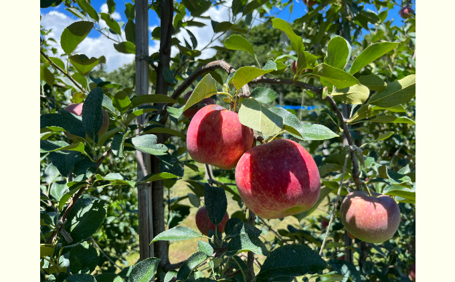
The camera is separated from the surface at (388, 220) by 505 millimeters.
The range from the camera to the ripe red apple near (278, 179) is 343 millimeters.
Looking at the tree branch near (62, 72) and the green leaf near (292, 262), the camera sits closer to the green leaf.
In the real scene, the ripe red apple near (278, 179) and the green leaf near (292, 262) are separated by 87 millimeters, point to point.
Of the surface at (409, 88) and the surface at (255, 120), the one farther from the camera is the surface at (409, 88).
